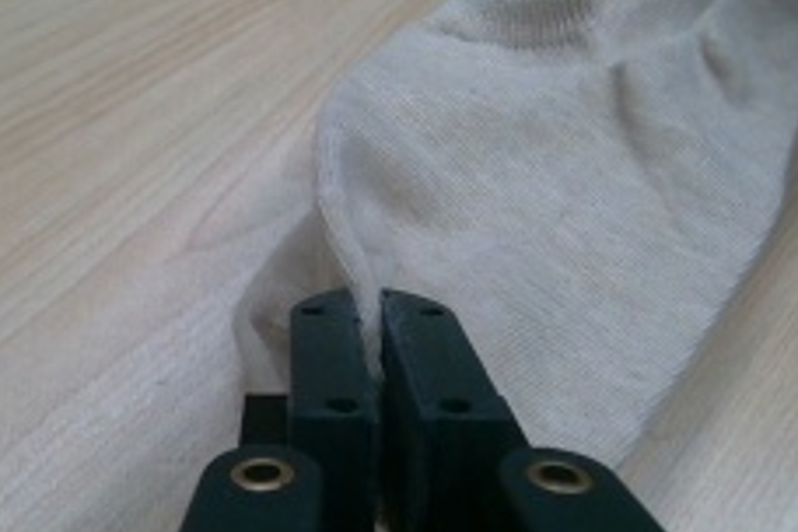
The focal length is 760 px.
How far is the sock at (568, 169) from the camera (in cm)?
15.5
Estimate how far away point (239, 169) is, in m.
0.186
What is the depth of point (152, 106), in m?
0.195
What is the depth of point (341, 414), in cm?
7.9
